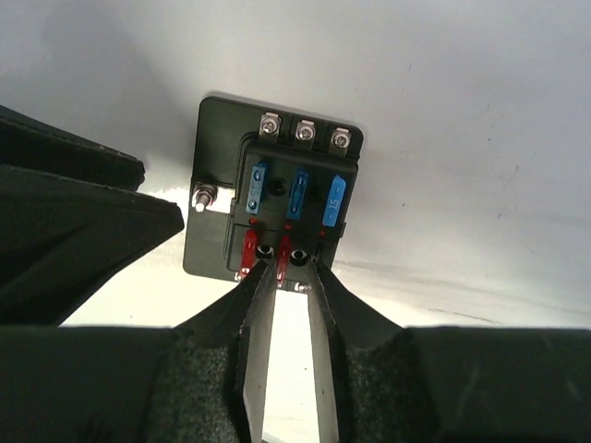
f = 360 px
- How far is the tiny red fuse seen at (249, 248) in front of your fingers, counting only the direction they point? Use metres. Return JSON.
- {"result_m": 0.009}
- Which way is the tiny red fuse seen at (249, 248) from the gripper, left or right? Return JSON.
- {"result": "left"}
